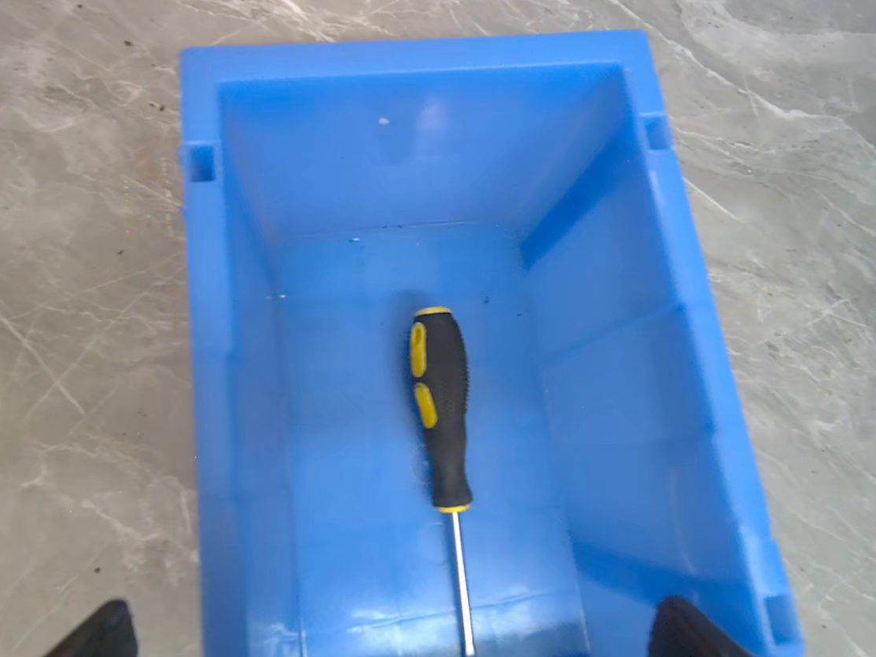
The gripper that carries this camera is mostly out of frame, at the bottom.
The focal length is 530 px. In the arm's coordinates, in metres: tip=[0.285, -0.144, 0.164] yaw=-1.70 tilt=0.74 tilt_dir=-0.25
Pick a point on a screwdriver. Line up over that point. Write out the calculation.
Screwdriver: at (442, 403)
Spot straight below the gripper: (360, 546)
Gap right in the image ≈ 0.034 m
Gap up in the image ≈ 0.056 m
Image right, in the arm's axes = (cos(yaw), sin(yaw)) = (cos(-1.70), sin(-1.70)) = (-0.129, -0.992)
Image up, in the arm's axes = (-sin(yaw), cos(yaw)) = (0.992, -0.129)
Move = gap right × image right + gap up × image up = 0.034 × (-0.129, -0.992) + 0.056 × (0.992, -0.129) = (0.051, -0.041) m
New position = tip + move = (0.285, -0.144) + (0.051, -0.041) = (0.336, -0.185) m
Distance to move = √(0.051² + (-0.041)²) = 0.065 m
Lined up to begin with (within 0.02 m)? 0.065 ≥ 0.02, so no
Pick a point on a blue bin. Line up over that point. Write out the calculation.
Blue bin: at (658, 133)
Spot straight below the gripper: (360, 546)
Gap right in the image ≈ 0.089 m
Gap up in the image ≈ 0.127 m
Image right, in the arm's axes = (cos(yaw), sin(yaw)) = (cos(-1.70), sin(-1.70)) = (-0.129, -0.992)
Image up, in the arm's axes = (-sin(yaw), cos(yaw)) = (0.992, -0.129)
Move = gap right × image right + gap up × image up = 0.089 × (-0.129, -0.992) + 0.127 × (0.992, -0.129) = (0.115, -0.105) m
New position = tip + move = (0.285, -0.144) + (0.115, -0.105) = (0.400, -0.249) m
Distance to move = √(0.115² + (-0.105)²) = 0.156 m
Lined up to begin with (within 0.02 m)? 0.156 ≥ 0.02, so no
